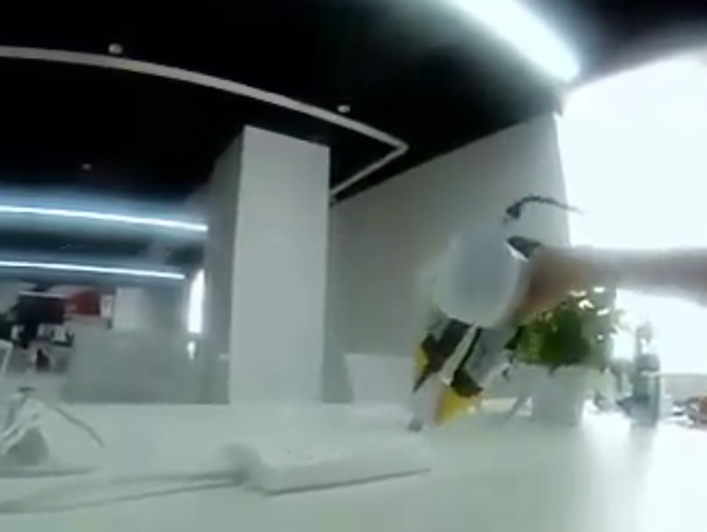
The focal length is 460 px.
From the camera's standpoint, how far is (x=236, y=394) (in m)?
2.909

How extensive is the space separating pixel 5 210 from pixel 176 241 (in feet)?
6.477

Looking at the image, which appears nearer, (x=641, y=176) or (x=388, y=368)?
(x=388, y=368)

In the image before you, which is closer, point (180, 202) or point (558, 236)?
point (558, 236)

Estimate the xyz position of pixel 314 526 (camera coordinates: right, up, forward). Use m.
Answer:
(-0.023, -0.168, 0.262)

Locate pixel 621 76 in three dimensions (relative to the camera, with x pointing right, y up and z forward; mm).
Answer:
(1529, 1154, 2138)

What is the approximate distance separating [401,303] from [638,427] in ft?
9.114

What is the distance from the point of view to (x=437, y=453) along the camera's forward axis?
54.3cm

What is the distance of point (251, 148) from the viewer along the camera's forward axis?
3247mm

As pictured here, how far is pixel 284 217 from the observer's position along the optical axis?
130.92 inches

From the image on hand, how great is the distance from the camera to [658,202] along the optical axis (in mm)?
1991

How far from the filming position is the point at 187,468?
39.0 centimetres

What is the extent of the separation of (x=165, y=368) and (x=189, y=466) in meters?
0.879

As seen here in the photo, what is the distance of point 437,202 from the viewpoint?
335.7cm

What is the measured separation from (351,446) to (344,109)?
3000mm

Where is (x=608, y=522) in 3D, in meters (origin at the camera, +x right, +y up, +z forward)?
(0.194, -0.172, 0.258)

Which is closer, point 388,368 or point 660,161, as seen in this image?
point 388,368

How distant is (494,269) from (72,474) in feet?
1.291

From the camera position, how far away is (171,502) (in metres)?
0.285

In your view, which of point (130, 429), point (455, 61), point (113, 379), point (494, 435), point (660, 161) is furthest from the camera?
point (455, 61)

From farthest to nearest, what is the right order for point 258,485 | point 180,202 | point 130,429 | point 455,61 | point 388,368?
point 180,202 > point 455,61 > point 388,368 > point 130,429 > point 258,485

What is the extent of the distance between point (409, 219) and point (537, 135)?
50.15 inches

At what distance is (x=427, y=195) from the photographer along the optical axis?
3462 millimetres
